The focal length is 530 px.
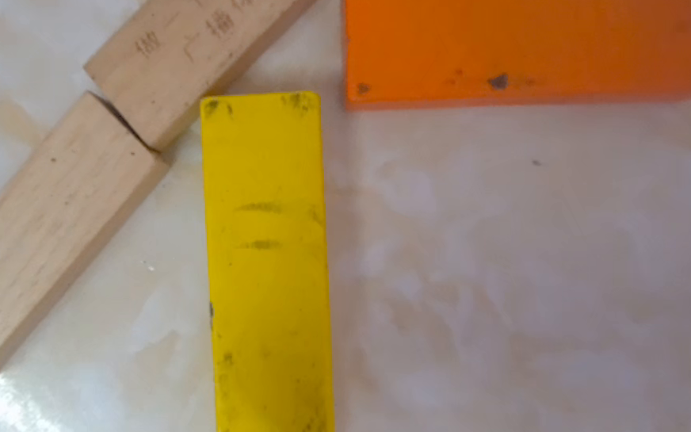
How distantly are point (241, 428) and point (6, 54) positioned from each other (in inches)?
4.40

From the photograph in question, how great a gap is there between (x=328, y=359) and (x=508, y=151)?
0.231 feet

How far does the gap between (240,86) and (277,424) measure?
8.3cm

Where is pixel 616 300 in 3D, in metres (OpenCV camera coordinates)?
(0.071, 0.021, 0.153)

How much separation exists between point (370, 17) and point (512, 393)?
10.0 cm

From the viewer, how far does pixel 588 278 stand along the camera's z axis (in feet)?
0.500

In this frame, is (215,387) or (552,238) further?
(552,238)

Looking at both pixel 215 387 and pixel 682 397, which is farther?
pixel 682 397

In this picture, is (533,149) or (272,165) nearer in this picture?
(272,165)

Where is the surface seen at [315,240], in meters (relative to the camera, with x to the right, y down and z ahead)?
(-0.008, 0.006, 0.130)

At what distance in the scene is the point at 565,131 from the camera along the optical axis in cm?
15.1

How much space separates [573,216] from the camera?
0.497 feet

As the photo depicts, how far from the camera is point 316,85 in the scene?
145 mm

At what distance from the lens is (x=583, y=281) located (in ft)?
0.499

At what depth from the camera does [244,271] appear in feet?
0.422

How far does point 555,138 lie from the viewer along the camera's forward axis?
15.1 centimetres

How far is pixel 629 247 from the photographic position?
153 mm

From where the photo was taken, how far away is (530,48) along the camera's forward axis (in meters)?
0.135

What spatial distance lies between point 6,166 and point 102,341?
0.052 m

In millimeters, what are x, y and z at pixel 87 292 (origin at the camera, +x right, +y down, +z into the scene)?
(-72, 20, 138)
